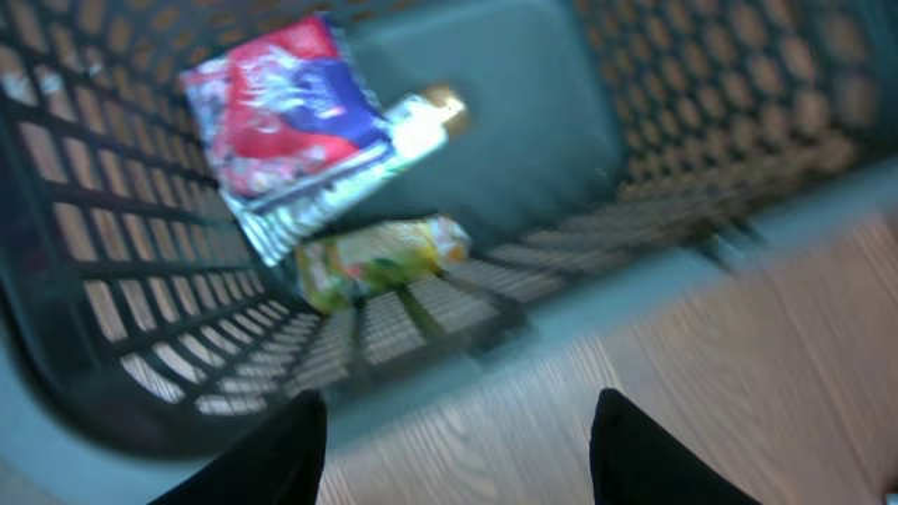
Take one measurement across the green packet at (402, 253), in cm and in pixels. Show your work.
Physical span ≈ 14.0 cm
Edges: (298, 283), (467, 236)
Apparent span = √((467 − 298)² + (283 − 236)²) = 175 px
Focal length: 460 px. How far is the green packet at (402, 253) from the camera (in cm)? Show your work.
Depth = focal length × physical span ÷ apparent span = 460 × 14.0 ÷ 175 = 36.8 cm
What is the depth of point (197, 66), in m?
0.350
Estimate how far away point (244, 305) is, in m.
0.321
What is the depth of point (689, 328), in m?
0.482
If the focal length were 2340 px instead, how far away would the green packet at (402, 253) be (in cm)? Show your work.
Depth = focal length × physical span ÷ apparent span = 2340 × 14.0 ÷ 175 = 187.2 cm
